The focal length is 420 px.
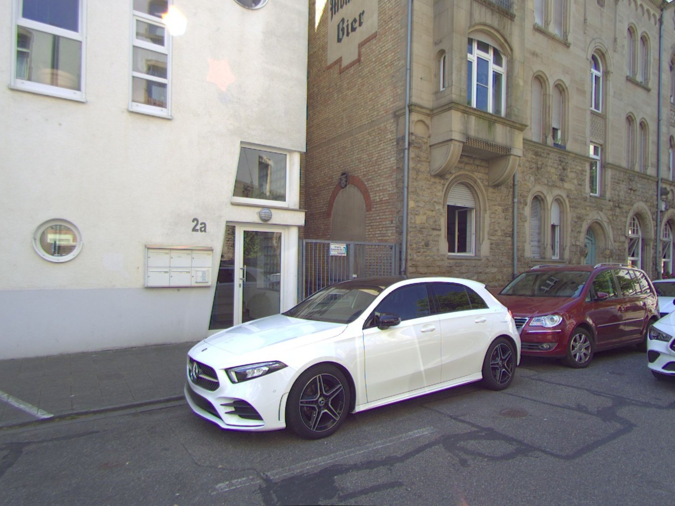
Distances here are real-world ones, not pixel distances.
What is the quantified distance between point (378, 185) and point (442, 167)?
1828 mm

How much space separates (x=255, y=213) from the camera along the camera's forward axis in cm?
836

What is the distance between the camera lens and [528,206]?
46.5 feet

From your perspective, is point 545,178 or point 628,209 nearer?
point 545,178

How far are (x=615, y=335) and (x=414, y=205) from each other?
207 inches

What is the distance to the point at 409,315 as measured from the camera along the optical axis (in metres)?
4.54

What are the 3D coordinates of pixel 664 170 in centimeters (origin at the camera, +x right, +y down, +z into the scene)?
(1553, -374, 2003)

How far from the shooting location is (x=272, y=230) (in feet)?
32.1

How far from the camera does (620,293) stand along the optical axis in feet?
24.9

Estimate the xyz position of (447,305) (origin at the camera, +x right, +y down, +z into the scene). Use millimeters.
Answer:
(1305, 596, 4947)

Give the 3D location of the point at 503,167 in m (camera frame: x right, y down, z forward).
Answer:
(4.80, -2.38, 12.09)

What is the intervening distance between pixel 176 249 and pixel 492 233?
9.28 m

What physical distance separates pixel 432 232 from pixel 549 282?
11.2ft

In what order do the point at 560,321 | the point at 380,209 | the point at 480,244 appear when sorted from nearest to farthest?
1. the point at 560,321
2. the point at 380,209
3. the point at 480,244

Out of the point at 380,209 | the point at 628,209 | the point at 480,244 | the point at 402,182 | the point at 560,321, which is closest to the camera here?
the point at 560,321

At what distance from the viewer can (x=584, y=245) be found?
1677cm

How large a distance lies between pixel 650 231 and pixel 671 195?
293cm

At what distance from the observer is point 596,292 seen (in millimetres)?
6853

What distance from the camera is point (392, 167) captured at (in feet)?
36.7

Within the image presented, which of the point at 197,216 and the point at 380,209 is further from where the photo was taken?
the point at 380,209

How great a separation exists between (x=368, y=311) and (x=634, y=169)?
1874 cm

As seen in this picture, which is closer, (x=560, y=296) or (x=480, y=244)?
(x=560, y=296)

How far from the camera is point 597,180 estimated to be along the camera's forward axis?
55.0ft
